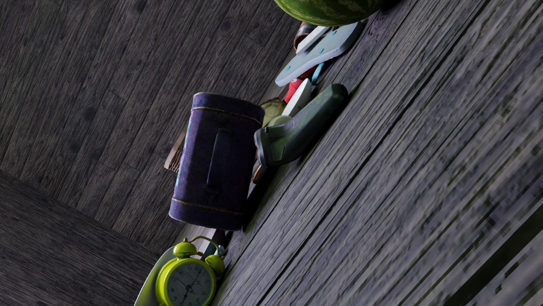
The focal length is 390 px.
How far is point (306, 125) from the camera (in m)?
0.467
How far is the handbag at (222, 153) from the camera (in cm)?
66.9
